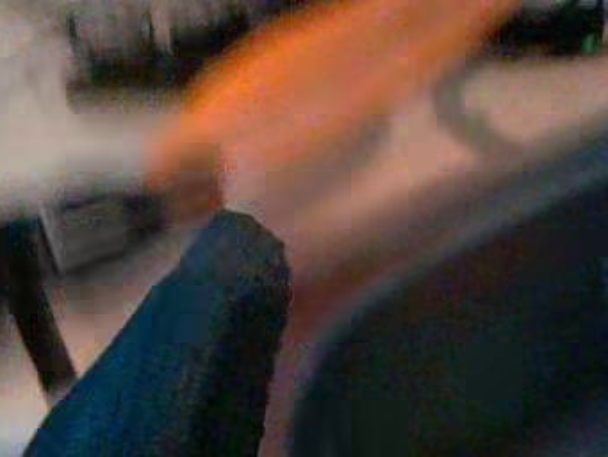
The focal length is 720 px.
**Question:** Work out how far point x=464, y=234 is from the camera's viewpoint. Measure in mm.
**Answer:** 377

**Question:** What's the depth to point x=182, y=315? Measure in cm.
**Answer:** 7.7

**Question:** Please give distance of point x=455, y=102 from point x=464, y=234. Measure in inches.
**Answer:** 7.6

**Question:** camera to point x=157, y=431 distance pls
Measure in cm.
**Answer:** 6.5

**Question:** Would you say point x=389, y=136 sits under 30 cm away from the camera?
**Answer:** nope

